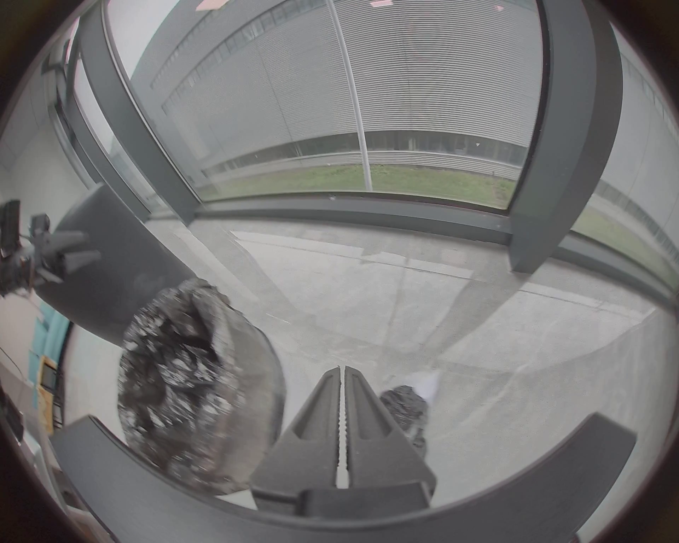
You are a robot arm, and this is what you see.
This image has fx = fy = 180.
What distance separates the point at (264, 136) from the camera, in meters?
0.466 meters.
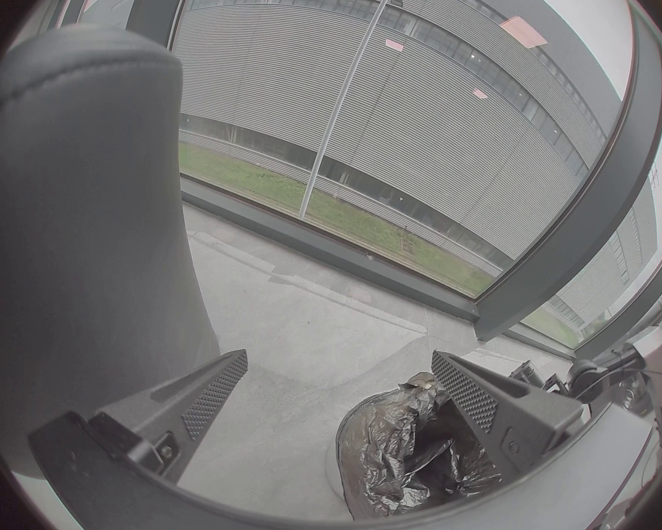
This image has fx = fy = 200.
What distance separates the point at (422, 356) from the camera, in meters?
0.510 meters.
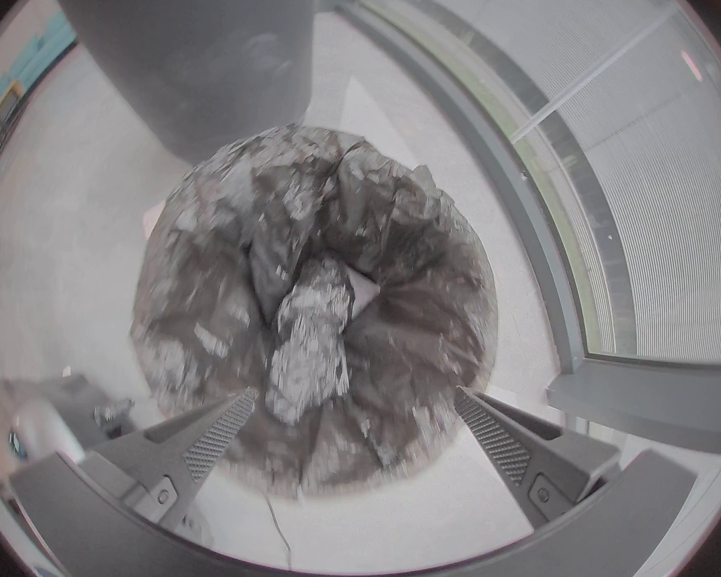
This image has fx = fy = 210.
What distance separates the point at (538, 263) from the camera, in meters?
0.429 meters.
